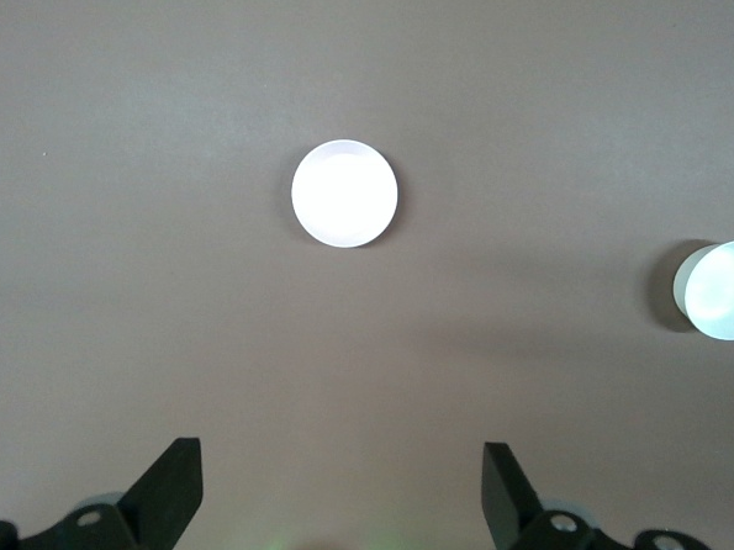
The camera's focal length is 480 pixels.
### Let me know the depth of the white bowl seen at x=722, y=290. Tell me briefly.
Approximately 55.7 centimeters.

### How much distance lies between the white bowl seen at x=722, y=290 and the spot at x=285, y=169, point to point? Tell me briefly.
54.2 centimeters

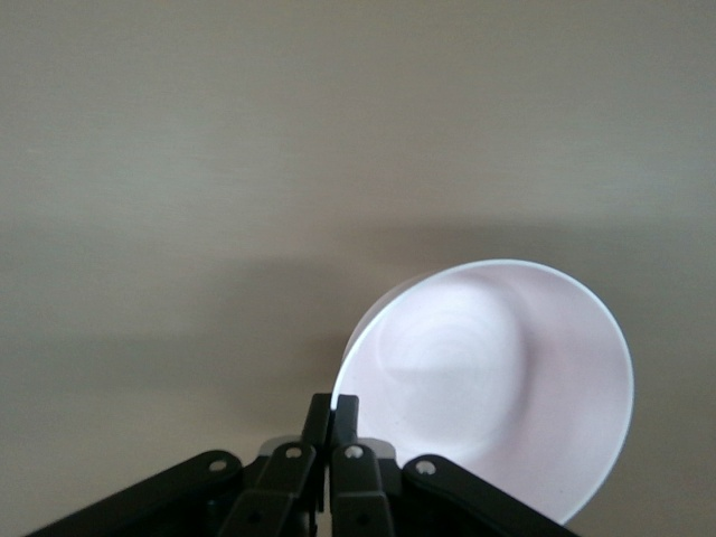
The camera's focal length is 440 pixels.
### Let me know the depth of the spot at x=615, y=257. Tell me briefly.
Approximately 29.6 centimeters.

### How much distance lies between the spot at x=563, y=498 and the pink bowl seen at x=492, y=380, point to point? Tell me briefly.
5.6 centimeters

